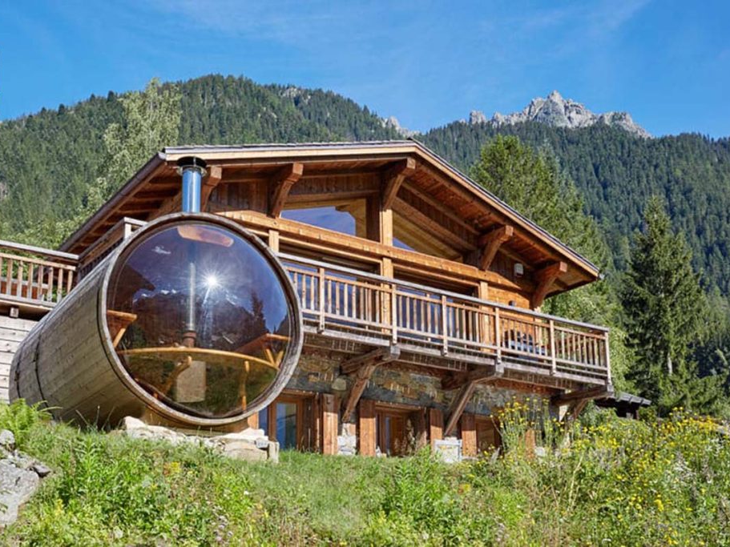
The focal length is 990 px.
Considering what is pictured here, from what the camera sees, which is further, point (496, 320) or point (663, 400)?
point (663, 400)

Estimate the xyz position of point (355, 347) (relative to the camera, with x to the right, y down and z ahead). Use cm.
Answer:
(-15, 115, 1548)

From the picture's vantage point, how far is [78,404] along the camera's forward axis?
35.5 feet

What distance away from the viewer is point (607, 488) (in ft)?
39.4

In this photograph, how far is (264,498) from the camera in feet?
31.4

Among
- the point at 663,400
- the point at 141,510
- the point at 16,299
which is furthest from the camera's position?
the point at 663,400

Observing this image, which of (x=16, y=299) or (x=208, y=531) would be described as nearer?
(x=208, y=531)

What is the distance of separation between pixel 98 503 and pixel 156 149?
28027mm

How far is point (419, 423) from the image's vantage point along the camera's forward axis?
17.1 m

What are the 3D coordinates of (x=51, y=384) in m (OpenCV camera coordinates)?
(-3.57, 1.26, 11.27)

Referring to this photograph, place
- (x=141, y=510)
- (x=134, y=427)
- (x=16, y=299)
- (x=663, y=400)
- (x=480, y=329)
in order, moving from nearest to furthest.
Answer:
(x=141, y=510) → (x=134, y=427) → (x=16, y=299) → (x=480, y=329) → (x=663, y=400)

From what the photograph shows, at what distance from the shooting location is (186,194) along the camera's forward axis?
44.0 feet

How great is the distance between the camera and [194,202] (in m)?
13.4

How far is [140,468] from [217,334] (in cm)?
200

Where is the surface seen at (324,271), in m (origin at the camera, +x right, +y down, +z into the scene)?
(-0.67, -0.04, 16.52)

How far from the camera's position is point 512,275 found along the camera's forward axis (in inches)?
802

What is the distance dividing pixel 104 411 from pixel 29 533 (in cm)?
318

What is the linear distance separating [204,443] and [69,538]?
10.2 ft

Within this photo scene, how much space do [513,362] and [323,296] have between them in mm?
5037

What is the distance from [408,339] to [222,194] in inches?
148

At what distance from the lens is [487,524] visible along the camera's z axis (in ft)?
32.7

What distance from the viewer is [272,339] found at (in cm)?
1144

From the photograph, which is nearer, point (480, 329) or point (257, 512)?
point (257, 512)
